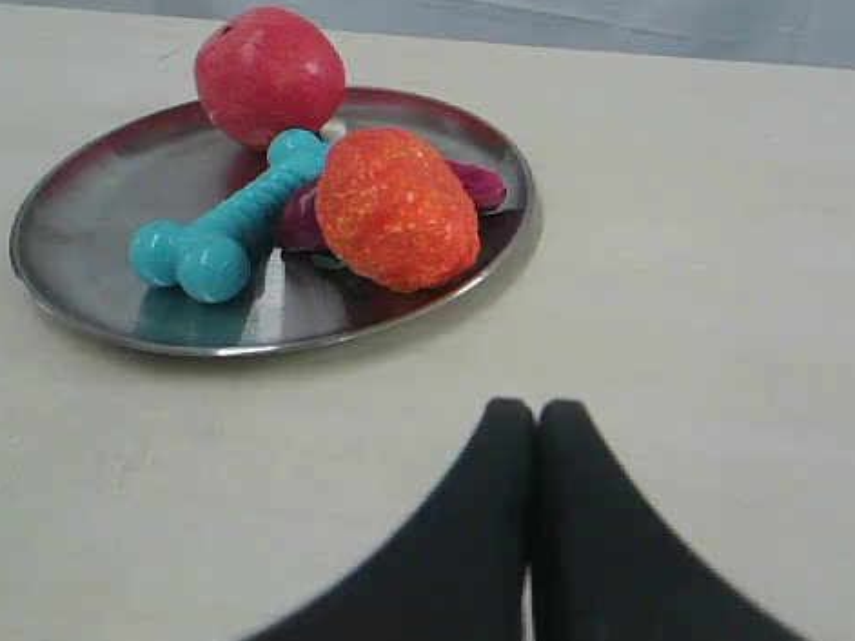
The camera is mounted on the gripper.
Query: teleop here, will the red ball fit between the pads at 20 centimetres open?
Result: yes
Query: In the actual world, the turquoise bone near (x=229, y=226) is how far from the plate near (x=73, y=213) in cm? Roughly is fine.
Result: 10 centimetres
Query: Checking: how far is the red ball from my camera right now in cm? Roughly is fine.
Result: 51 centimetres
